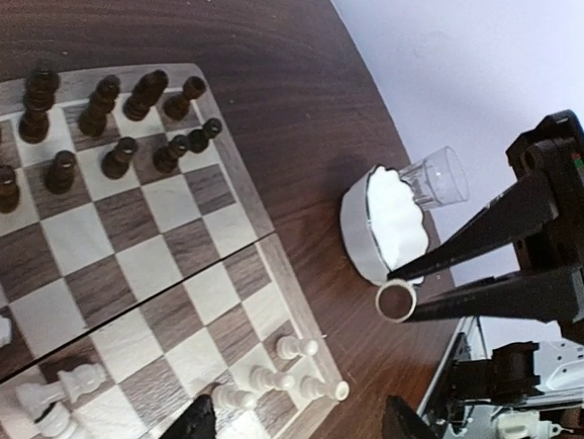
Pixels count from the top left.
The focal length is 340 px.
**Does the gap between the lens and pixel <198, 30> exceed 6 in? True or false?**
True.

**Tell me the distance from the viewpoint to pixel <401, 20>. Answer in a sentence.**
In this image, the depth of pixel <401, 20> is roughly 54 cm.

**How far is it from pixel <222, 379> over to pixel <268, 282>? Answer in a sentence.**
The distance separating pixel <222, 379> and pixel <268, 282> is roughly 7 cm.

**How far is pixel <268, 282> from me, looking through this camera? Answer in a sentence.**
In camera coordinates, pixel <268, 282> has a depth of 23 cm.

